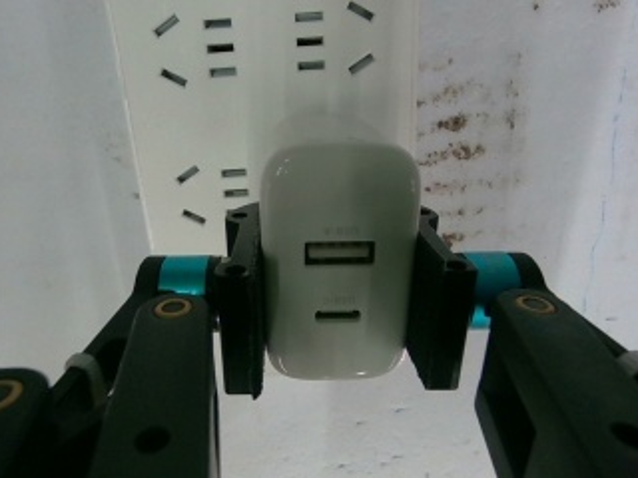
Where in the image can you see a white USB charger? (339, 230)
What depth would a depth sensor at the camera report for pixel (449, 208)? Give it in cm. 17.1 centimeters
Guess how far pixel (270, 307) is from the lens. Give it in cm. 9.7 centimeters
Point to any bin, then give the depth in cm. no bin in view
